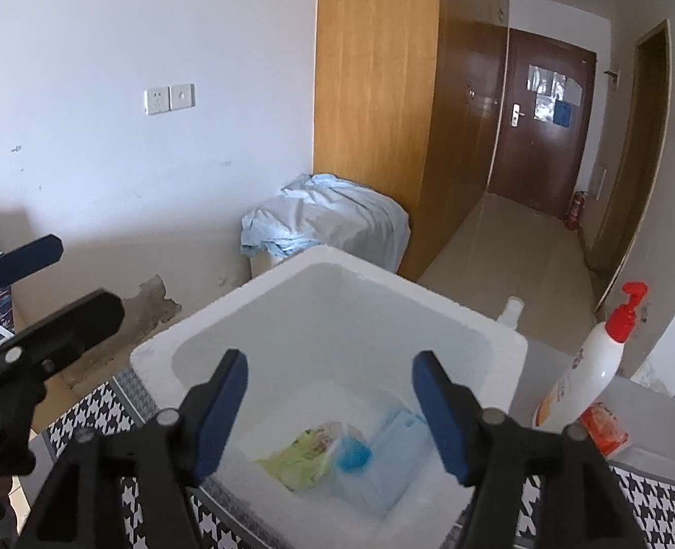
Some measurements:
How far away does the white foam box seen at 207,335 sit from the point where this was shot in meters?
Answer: 0.170
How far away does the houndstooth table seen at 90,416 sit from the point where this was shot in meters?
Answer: 0.244
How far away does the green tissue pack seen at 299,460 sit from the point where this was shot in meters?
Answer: 0.219
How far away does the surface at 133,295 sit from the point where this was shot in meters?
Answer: 0.955
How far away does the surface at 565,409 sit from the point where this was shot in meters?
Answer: 0.221
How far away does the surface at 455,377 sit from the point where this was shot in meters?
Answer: 0.196
